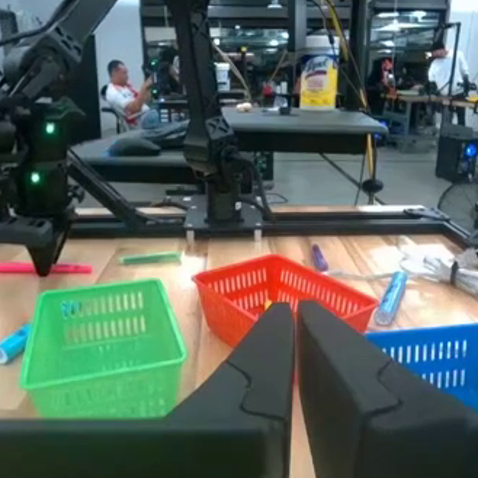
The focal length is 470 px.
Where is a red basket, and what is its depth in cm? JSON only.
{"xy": [236, 286], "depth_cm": 50.1}
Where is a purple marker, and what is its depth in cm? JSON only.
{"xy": [317, 252], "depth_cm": 68.8}
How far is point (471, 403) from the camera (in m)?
0.373
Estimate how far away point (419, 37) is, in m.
4.783
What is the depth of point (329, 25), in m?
1.350
